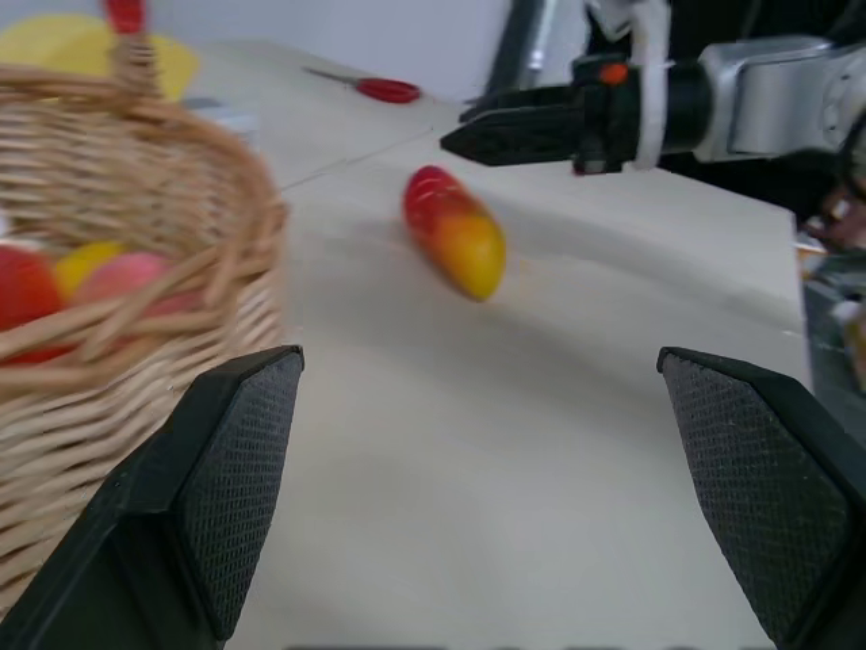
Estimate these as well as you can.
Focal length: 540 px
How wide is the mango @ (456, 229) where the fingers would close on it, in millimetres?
About 49 millimetres, judging by the image.
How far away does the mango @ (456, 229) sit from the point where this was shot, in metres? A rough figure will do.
0.32 metres.
